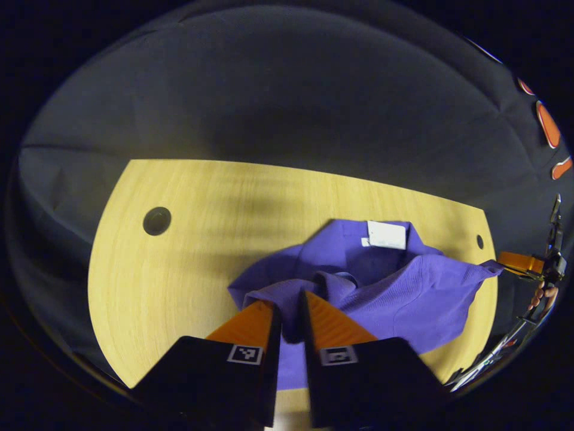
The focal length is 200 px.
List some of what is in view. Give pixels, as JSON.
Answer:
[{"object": "purple garment", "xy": [388, 293]}]

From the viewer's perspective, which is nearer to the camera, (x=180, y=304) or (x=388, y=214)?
(x=180, y=304)

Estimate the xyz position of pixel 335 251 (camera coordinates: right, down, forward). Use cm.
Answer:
(7.1, 5.9, 26.7)

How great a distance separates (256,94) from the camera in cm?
18.4

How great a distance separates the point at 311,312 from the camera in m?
0.103

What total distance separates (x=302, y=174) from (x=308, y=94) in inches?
7.15

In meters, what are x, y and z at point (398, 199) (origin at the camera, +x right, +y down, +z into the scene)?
(0.235, -0.039, 0.355)

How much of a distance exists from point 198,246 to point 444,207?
22.32 inches

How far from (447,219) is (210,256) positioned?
0.536 m

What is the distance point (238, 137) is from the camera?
0.881ft

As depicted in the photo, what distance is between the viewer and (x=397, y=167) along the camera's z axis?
0.305 metres

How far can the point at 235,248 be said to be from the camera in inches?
10.99

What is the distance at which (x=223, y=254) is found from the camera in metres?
0.273

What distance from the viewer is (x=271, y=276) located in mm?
246

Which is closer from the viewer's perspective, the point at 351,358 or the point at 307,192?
the point at 351,358

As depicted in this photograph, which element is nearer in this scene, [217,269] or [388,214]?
[217,269]

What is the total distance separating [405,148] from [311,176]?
0.590 ft

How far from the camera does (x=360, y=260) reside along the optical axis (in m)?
0.268
